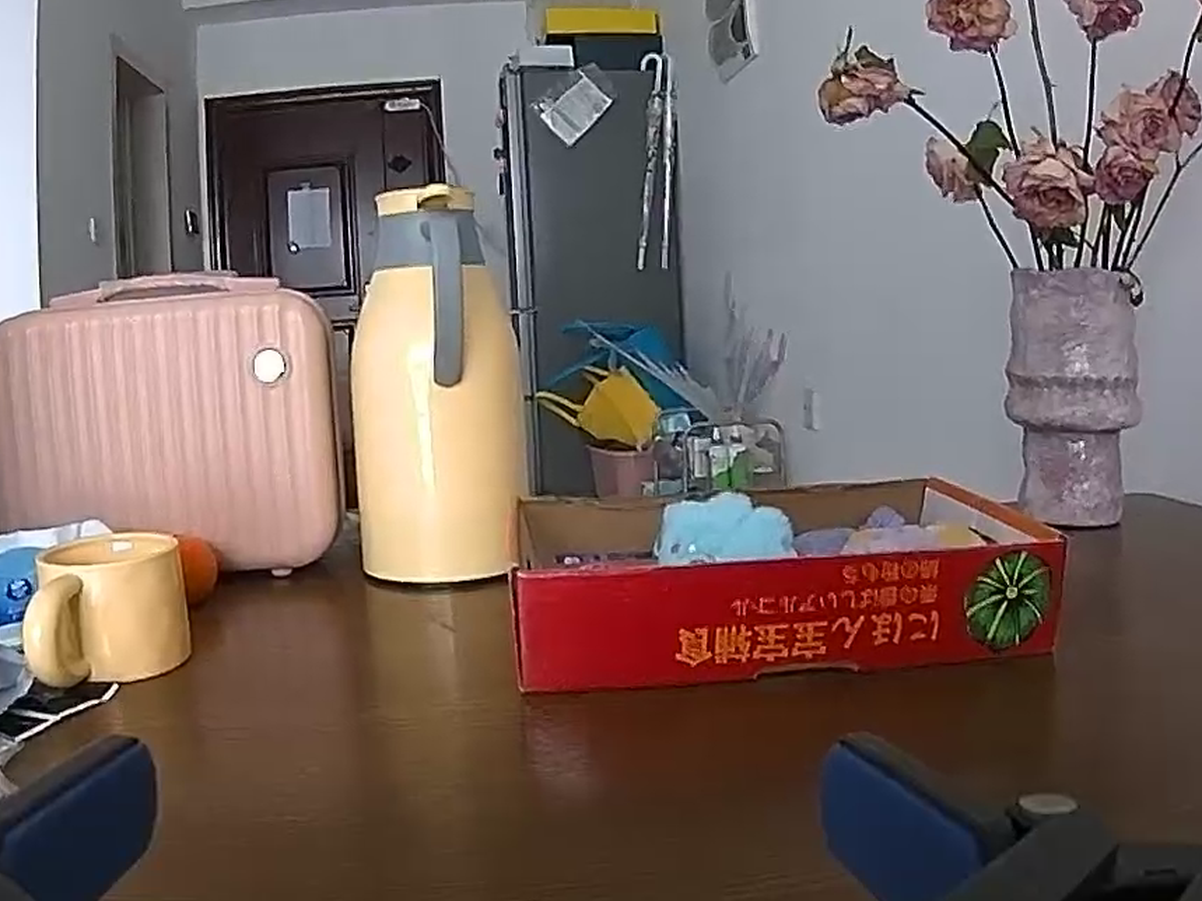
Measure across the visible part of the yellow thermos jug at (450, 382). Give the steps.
True span: about 13.4 cm
Endpoints: (351, 388), (520, 379)
Apparent span = sqrt((520 - 351)^2 + (388 - 379)^2) = 169 px
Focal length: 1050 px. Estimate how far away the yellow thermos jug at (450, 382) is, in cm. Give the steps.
Depth = focal length * true span / apparent span = 1050 * 13.4 / 169 = 83.3 cm
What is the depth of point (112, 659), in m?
0.609
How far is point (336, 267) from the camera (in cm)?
508.0
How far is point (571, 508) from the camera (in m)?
0.791
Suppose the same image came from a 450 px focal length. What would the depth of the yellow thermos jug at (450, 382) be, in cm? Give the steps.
Depth = focal length * true span / apparent span = 450 * 13.4 / 169 = 35.7 cm
